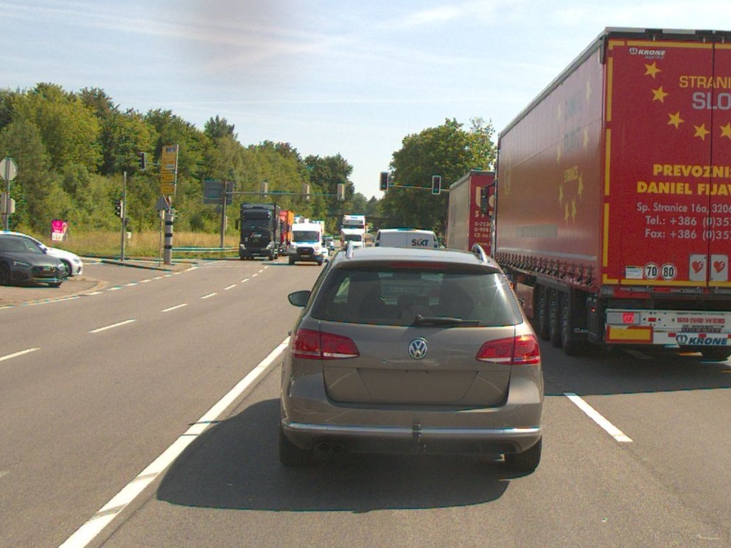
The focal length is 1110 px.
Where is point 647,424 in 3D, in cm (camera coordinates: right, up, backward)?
(246, -125, -962)

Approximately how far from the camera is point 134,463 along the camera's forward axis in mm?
7790

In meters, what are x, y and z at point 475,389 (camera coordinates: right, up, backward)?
(0.66, -0.66, -6.64)

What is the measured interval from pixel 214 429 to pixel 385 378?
115 inches

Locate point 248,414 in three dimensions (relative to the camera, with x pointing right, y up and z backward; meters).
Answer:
(-1.02, -1.17, -9.83)

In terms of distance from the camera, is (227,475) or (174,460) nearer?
(227,475)

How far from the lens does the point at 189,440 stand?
858 cm

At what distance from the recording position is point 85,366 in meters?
14.1

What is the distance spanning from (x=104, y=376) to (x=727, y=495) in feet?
26.9

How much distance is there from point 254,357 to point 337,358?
8.29m

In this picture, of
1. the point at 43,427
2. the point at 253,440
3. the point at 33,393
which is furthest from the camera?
the point at 33,393

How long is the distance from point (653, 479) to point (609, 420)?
250 cm

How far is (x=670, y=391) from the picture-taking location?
11842 mm

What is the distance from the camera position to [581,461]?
7.89 m

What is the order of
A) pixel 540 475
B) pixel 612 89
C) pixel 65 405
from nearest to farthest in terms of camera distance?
pixel 540 475
pixel 65 405
pixel 612 89

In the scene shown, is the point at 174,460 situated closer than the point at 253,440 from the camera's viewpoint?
Yes

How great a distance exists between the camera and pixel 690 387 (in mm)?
12245

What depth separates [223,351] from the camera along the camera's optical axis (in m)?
15.7

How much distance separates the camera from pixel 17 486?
7.15 m

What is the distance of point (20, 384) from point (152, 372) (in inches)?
63.8

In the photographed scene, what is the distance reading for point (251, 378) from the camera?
40.5ft

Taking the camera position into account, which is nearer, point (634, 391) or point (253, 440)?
point (253, 440)

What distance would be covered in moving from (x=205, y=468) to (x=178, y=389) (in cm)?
421
